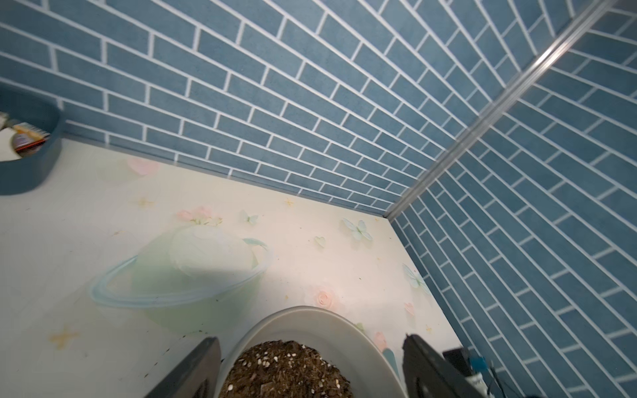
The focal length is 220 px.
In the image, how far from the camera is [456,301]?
684mm

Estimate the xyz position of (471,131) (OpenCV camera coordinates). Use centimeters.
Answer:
(51.1, -24.3, 70.6)

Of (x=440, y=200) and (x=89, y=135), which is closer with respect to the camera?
(x=89, y=135)

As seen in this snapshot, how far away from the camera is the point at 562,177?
54.7cm

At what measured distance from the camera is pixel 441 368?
0.072 metres

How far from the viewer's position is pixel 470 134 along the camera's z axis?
2.326 feet

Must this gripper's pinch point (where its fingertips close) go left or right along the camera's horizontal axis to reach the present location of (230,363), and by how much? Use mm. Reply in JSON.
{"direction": "left", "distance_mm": 70}

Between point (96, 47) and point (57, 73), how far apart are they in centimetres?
8.1

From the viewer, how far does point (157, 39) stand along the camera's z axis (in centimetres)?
37.2

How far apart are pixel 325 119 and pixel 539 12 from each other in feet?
1.744

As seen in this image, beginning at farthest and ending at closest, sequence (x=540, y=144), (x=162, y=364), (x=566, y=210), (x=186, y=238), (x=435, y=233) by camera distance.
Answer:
(x=435, y=233), (x=540, y=144), (x=566, y=210), (x=186, y=238), (x=162, y=364)

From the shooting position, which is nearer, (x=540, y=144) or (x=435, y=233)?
(x=540, y=144)

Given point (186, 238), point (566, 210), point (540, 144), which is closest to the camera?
point (186, 238)

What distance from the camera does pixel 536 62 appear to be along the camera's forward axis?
1.935ft

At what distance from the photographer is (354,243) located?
26.57 inches

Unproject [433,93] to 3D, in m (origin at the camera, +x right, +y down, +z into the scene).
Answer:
(0.323, -0.296, 0.589)

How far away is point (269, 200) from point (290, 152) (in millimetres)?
135

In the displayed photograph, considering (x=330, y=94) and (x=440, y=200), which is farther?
(x=440, y=200)

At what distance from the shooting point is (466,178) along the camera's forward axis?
714 millimetres

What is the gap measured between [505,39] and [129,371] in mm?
926

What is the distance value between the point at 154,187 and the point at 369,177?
1.978ft

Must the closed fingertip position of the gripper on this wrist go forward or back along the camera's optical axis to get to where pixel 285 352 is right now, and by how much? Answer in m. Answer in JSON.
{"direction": "forward", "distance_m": 0.180}

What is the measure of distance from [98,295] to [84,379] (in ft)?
0.300

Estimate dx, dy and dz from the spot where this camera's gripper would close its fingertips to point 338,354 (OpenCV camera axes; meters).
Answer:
(0.035, 0.115, 0.184)

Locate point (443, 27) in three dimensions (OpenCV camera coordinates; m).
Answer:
(0.284, -0.374, 0.478)

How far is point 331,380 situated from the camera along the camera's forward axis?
11.06 inches

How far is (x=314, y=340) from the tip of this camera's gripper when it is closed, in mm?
210
